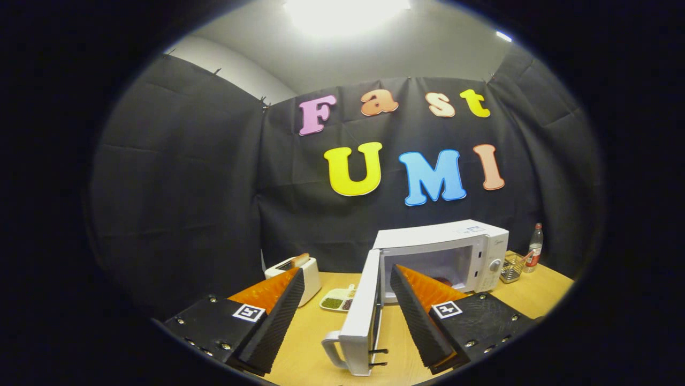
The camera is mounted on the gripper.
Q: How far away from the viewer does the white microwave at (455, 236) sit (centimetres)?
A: 40.5 cm
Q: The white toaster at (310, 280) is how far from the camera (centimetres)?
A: 53.8 cm
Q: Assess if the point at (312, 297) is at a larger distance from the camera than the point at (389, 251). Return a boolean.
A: true
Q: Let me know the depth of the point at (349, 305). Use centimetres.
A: 45.7 cm
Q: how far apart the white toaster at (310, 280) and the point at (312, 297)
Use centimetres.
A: 8.7 cm
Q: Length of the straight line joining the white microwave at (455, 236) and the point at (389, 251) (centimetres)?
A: 19.3 cm
